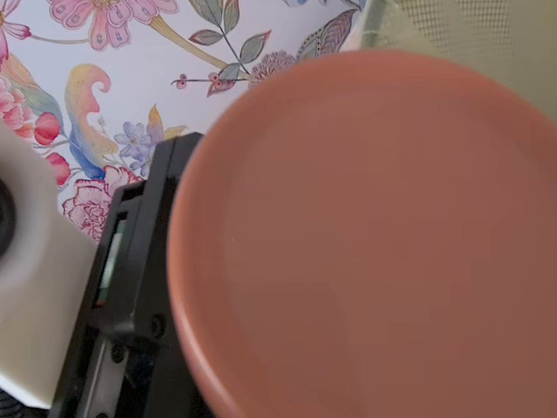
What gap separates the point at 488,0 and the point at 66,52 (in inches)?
18.55

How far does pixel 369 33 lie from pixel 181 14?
0.42m

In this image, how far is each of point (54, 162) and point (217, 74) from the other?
24.0 cm

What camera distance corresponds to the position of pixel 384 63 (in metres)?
0.09

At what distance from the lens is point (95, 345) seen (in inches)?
5.22

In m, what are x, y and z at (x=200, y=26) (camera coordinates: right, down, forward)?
(-0.098, -0.220, 0.587)

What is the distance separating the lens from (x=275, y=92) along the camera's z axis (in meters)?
0.08

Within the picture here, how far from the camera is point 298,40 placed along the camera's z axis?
65.9 centimetres

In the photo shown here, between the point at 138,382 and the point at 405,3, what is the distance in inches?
7.77

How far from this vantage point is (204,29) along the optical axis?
591 mm

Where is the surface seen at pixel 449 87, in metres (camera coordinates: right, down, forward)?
(0.035, -0.023, 0.085)

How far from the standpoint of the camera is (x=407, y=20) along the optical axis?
8.43 inches

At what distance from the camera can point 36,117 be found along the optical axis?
54.7 cm

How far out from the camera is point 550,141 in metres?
0.08

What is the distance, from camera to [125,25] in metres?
0.55

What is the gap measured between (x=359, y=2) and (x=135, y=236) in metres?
0.64

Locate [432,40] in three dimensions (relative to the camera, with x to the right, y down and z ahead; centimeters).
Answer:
(8.1, -8.1, 22.1)
